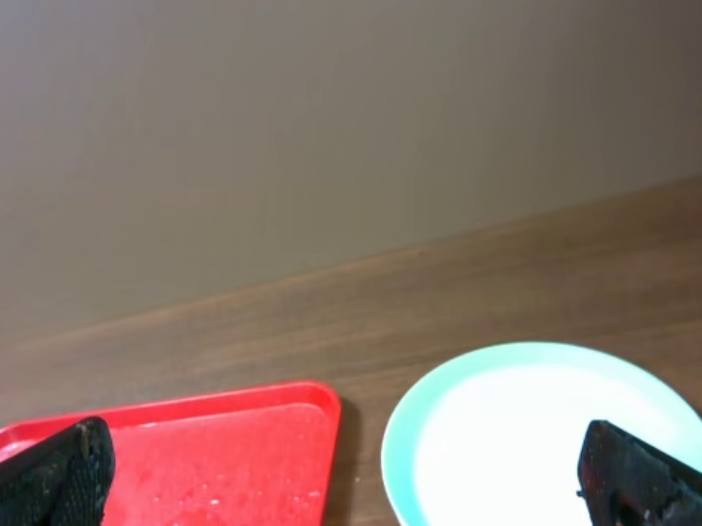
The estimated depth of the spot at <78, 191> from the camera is 61 cm.
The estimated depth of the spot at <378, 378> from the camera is 42 cm.
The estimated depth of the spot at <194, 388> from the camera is 49 cm.
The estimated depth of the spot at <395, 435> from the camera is 32 cm.
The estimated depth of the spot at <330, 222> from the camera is 62 cm.
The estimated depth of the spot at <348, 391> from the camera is 42 cm.
